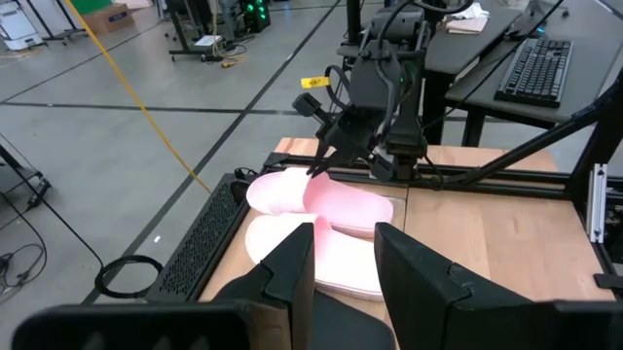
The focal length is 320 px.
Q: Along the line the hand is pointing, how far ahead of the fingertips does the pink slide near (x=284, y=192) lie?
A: 38.3 cm.
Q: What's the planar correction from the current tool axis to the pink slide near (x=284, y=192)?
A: 6.0 cm to the left; 14.5 cm down.
